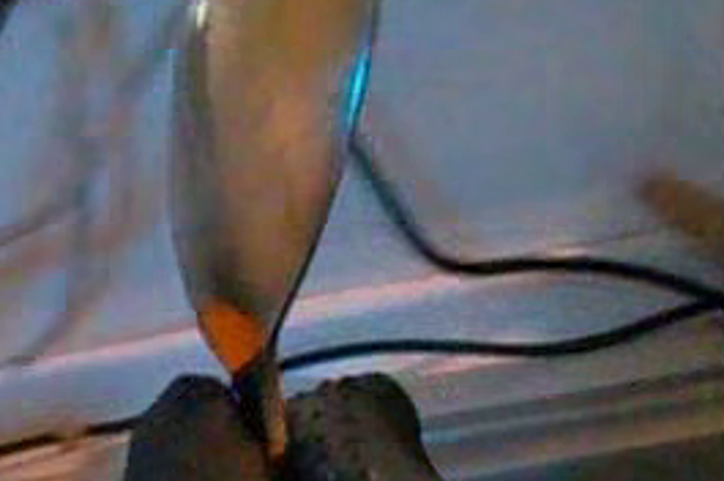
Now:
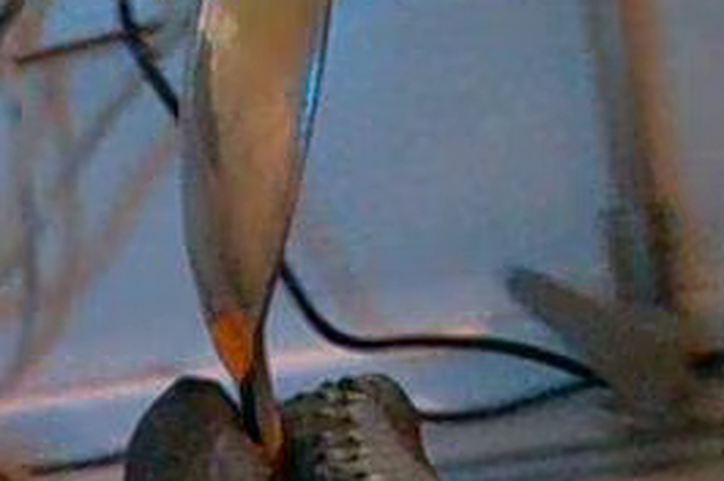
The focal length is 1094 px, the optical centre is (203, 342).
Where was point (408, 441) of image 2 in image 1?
on the gripper
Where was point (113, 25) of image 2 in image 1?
out of view
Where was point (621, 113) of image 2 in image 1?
out of view
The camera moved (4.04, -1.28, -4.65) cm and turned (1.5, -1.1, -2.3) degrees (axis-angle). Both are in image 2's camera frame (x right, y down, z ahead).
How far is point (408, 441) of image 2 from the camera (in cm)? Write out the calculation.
Match in image 1: it moves with the camera, so can't triangulate
Depth by eye ≈ 8.9 cm
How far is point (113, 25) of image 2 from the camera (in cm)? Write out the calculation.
Match in image 1: out of view, so can't triangulate
Depth by eye ≈ 47.3 cm
